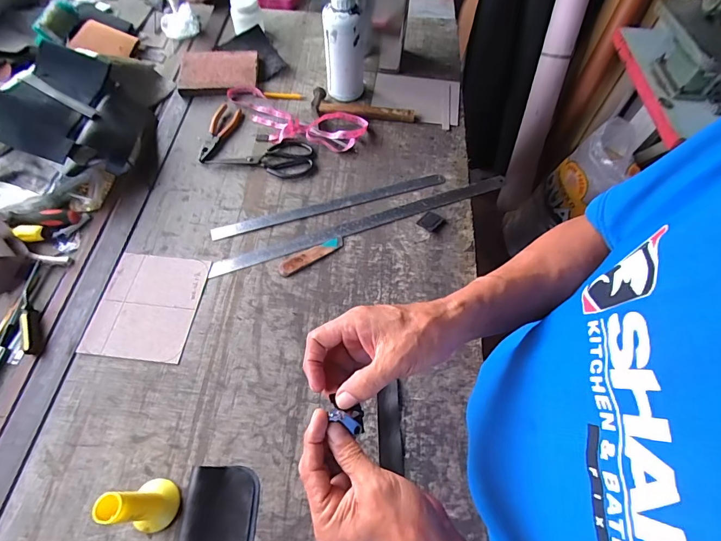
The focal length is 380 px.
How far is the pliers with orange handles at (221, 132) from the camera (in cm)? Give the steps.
Opposite edges: (235, 106), (198, 160)
Actual span parallel to the image plane ≈ 14.3 cm
Apparent span = √((235 − 198)² + (160 − 106)²) = 65 px
Distance = focal length × actual span ÷ apparent span = 380 × 14.3 ÷ 65 = 83.6 cm
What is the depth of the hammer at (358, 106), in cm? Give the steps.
Opposite edges: (313, 95), (417, 121)
Actual span parallel to the image plane ≈ 24.8 cm
Apparent span = √((417 − 313)² + (121 − 95)²) = 107 px
Distance = focal length × actual span ÷ apparent span = 380 × 24.8 ÷ 107 = 88.1 cm
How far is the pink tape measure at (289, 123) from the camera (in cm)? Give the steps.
Opposite edges: (227, 96), (366, 134)
Actual span parallel to the image plane ≈ 32.3 cm
Apparent span = √((366 − 227)² + (134 − 96)²) = 144 px
Distance = focal length × actual span ÷ apparent span = 380 × 32.3 ÷ 144 = 85.2 cm
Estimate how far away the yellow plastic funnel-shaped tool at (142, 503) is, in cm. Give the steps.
Opposite edges: (92, 519), (181, 494)
Actual span parallel to the image plane ≈ 11.1 cm
Apparent span = √((181 − 92)² + (519 − 494)²) = 92 px
Distance = focal length × actual span ÷ apparent span = 380 × 11.1 ÷ 92 = 45.8 cm
